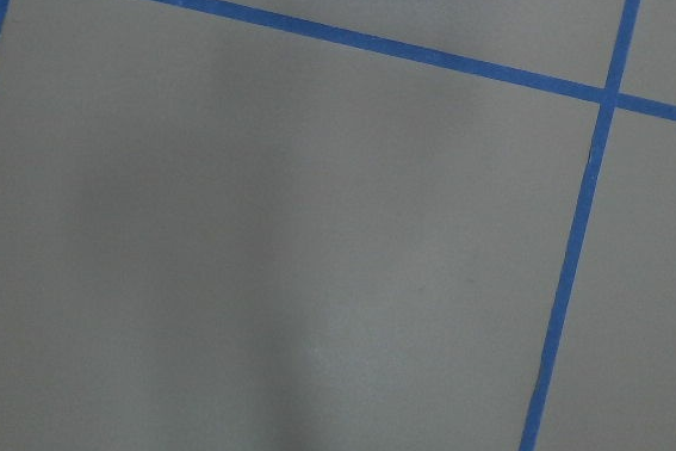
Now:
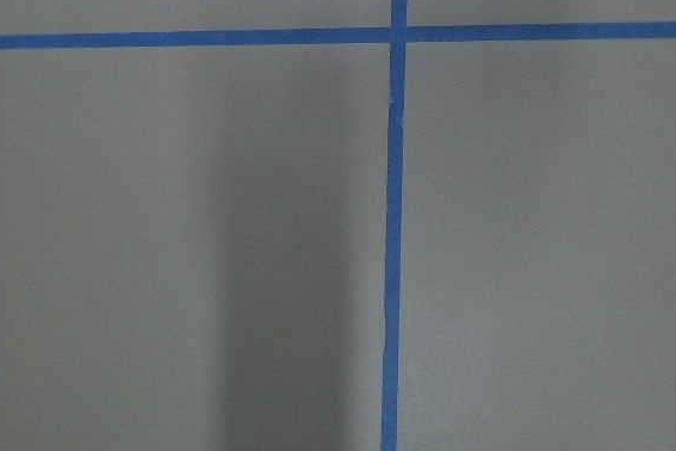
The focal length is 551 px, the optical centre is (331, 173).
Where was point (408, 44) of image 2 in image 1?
[617, 109]
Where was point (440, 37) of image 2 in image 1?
[647, 110]
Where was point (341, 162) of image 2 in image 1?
[530, 208]
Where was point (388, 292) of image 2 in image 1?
[548, 341]
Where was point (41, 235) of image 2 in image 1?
[193, 220]
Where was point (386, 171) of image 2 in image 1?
[571, 225]
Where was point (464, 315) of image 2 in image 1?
[613, 373]
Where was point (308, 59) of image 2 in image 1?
[519, 100]
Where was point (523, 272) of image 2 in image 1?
[673, 342]
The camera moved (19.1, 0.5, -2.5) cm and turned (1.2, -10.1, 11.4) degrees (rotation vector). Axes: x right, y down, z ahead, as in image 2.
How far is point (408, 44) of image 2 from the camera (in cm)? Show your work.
Match in image 1: (617, 109)
Lens distortion: small
Without the rotation = (617, 109) rotated by (-1.2, 10.1, -11.4) degrees = (732, 42)
Shift in x = 732 − 408 = 324 px
Pixels from centre = 732 − 331 = 401 px
Depth = (focal length × move right − pixels from centre × move ahead) / shift = (551 × 19.1 − 401 × (-2.5)) / 324 = (10524.1 − (-1002.5)) / 324 = 11526.6 / 324 = 35.6 cm
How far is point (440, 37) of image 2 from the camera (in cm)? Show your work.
Match in image 1: (647, 110)
Lens distortion: small
Without the rotation = (647, 110) rotated by (-1.2, 10.1, -11.4) degrees = (769, 35)
Shift in x = 769 − 440 = 329 px
Pixels from centre = 769 − 331 = 438 px
Depth = (focal length × move right − pixels from centre × move ahead) / shift = (551 × 19.1 − 438 × (-2.5)) / 329 = (10524.1 − (-1095)) / 329 = 11619.1 / 329 = 35.3 cm
